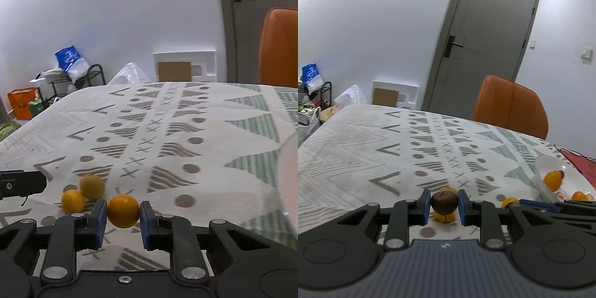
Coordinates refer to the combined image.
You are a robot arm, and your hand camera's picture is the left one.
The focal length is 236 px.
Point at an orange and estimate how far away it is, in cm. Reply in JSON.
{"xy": [123, 211], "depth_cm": 12.8}
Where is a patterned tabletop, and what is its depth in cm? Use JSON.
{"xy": [181, 136], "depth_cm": 29.0}
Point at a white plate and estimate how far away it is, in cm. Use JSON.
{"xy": [288, 168], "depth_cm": 17.2}
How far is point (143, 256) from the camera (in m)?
0.17
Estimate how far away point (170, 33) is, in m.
1.52
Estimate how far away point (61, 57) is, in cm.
175.9
